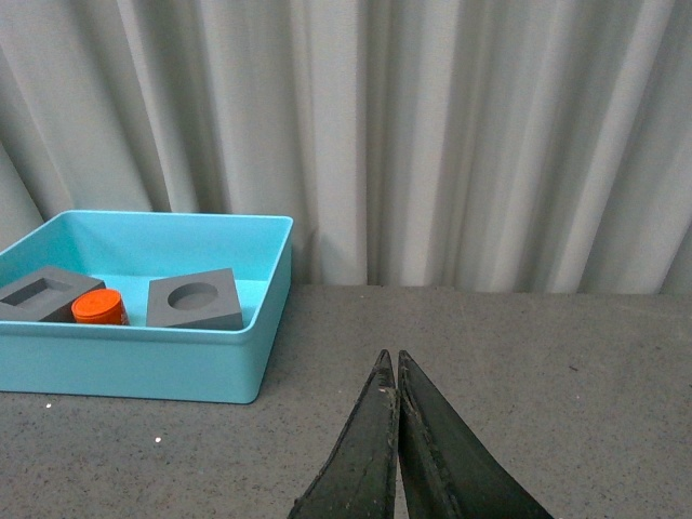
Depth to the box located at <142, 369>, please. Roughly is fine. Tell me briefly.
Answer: Around 40 cm.
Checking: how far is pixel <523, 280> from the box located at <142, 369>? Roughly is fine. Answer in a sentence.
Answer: My estimate is 52 cm.
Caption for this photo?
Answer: Gripper facing a bin on a table
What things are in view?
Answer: A light-blue bin holding two grey blocks with recesses and an orange round object, a speckled grey-brown surface, a pale curtain and dark gripper fingers.
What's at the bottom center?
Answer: It's a pair of dark, pointed gripper fingers.
